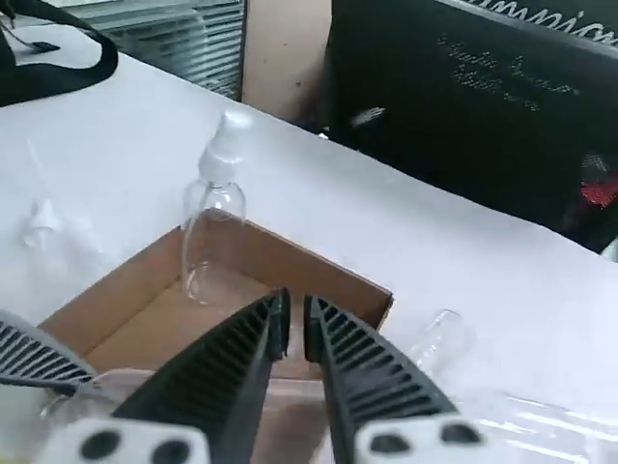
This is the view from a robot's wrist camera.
Next: the spot at <106, 248> or the spot at <360, 254>, which is closer to the camera?
the spot at <106, 248>

The spot at <223, 333> — depth?
about 11.0 centimetres

camera to the spot at <125, 294> distance pls
about 27.9 centimetres

